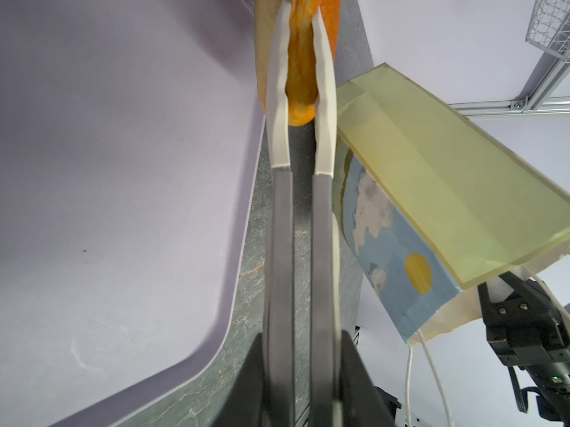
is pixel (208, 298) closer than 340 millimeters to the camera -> yes
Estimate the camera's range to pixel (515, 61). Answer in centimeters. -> approx. 53 centimeters
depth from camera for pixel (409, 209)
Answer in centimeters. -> approx. 19 centimeters
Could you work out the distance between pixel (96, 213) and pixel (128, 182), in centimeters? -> approx. 2 centimeters
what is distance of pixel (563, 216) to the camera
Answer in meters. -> approx. 0.16 meters
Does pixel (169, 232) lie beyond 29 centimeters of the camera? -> no
